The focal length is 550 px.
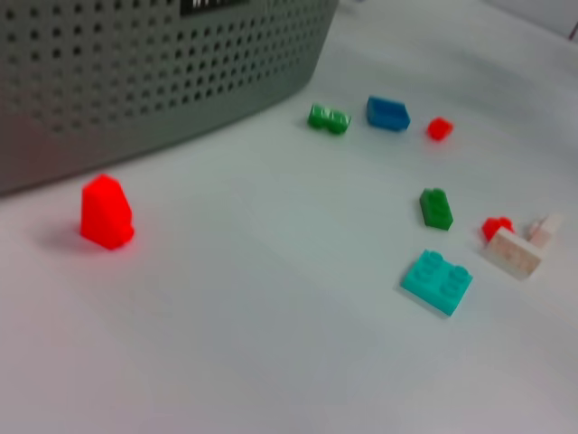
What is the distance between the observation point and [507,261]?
35.7 centimetres

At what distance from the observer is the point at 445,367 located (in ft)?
0.904

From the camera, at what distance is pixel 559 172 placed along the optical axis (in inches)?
18.90

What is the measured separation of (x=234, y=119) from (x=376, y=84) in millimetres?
181

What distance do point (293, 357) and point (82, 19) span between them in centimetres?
18.3

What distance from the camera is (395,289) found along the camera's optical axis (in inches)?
12.21

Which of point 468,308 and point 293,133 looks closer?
point 468,308

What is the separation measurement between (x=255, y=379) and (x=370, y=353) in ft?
0.203

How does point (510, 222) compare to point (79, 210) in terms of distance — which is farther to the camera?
point (510, 222)

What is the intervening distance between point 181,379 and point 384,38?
0.514 m

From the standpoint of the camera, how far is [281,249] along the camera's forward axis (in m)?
0.313

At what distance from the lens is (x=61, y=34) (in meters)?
0.249

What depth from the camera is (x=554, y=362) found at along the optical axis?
0.298m

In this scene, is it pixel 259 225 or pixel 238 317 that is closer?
pixel 238 317

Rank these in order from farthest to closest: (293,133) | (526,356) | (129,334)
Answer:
1. (293,133)
2. (526,356)
3. (129,334)

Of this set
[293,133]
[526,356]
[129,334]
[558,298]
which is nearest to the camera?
[129,334]

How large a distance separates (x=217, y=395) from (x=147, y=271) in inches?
2.98

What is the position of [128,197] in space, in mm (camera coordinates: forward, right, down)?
(315, -88, -13)

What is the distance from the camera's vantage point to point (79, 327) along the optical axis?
0.241 metres

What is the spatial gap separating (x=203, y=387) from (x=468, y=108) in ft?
1.359

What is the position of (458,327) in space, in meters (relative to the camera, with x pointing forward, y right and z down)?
(0.300, 0.095, 0.058)

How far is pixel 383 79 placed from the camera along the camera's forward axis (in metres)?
0.543

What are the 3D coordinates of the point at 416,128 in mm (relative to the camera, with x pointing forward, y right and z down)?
(475, 115, -79)
